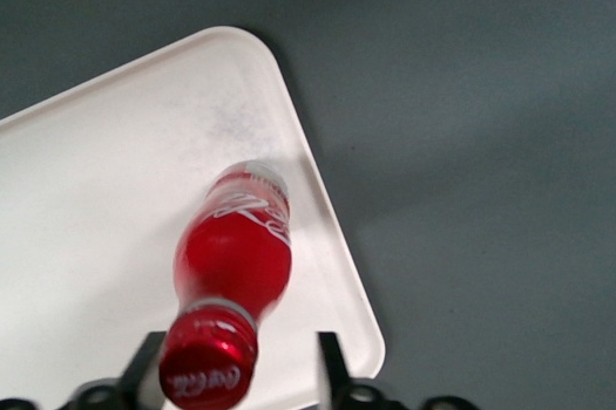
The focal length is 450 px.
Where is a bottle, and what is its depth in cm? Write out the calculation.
Position in the image: (231, 262)
Endpoints: (174, 268), (274, 305)
Apparent size = √((274 − 174)² + (305 − 268)²) = 107 px
Actual size ≈ 4.3 cm
Distance = focal length × actual size / apparent size = 450 × 4.3 / 107 = 18.1 cm
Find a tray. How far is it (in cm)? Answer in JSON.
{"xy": [33, 229], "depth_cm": 30.3}
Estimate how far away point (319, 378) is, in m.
0.141
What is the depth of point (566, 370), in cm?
33.1
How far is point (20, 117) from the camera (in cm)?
28.4
